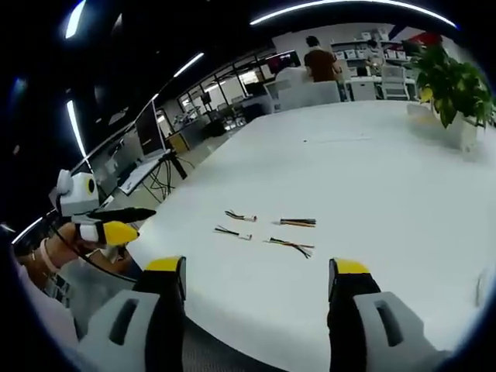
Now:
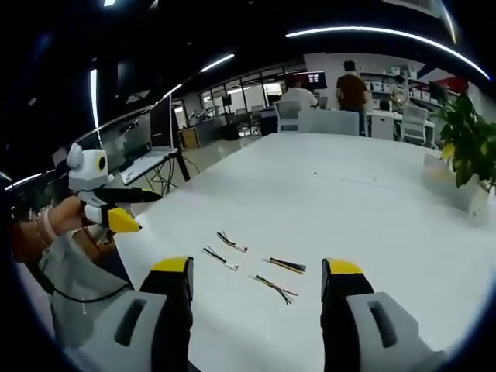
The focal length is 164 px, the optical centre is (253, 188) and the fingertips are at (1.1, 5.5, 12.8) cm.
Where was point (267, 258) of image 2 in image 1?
[277, 220]
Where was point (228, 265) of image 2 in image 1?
[241, 236]
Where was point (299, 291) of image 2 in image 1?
[314, 242]
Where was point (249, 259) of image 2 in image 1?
[260, 225]
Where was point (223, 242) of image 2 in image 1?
[232, 218]
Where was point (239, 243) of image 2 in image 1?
[247, 215]
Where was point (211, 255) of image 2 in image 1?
[223, 232]
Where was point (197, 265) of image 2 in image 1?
[211, 245]
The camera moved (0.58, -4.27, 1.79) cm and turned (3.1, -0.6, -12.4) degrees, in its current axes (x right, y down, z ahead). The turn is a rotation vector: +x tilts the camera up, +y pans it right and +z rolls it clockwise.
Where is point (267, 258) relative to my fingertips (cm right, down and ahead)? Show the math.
Match in image 1: (277, 220)
Lens distortion: too large to triangulate
Depth ≈ 28.6 cm
Right of the camera ≈ 2.7 cm
Down from the camera ≈ 13.1 cm
From the fingertips = (right, down, depth) - fingertips = (2.7, 13.1, 28.6) - (1.1, 5.5, 12.8) = (1.6, 7.6, 15.8) cm
Is that point where the fingertips would close? no
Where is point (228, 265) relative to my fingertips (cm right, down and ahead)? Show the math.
Match in image 1: (241, 236)
Lens distortion: too large to triangulate
Depth ≈ 28.7 cm
Right of the camera ≈ -4.8 cm
Down from the camera ≈ 14.8 cm
From the fingertips = (right, down, depth) - fingertips = (-4.8, 14.8, 28.7) - (1.1, 5.5, 12.8) = (-5.9, 9.3, 15.9) cm
Is that point where the fingertips would close? no
